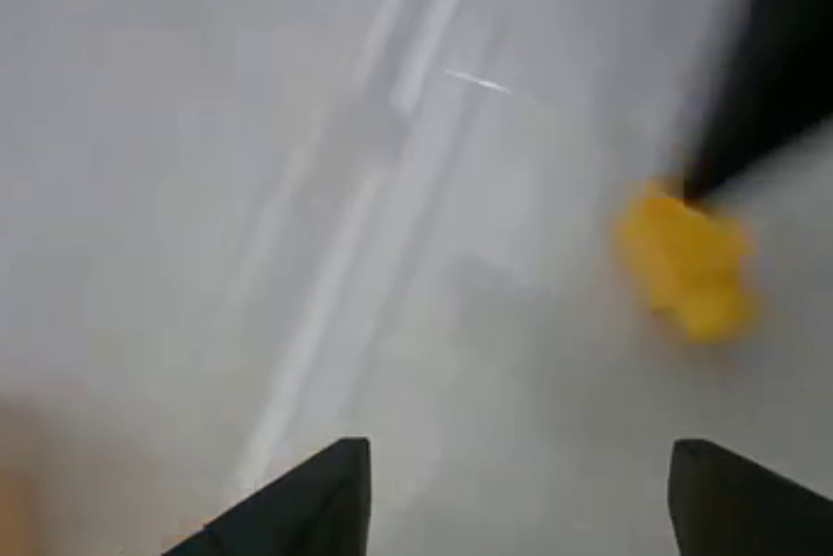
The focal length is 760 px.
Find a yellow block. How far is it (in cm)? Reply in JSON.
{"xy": [684, 246], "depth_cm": 28.6}
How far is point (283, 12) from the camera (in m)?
0.321
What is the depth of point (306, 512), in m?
0.079
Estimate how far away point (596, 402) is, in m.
0.281
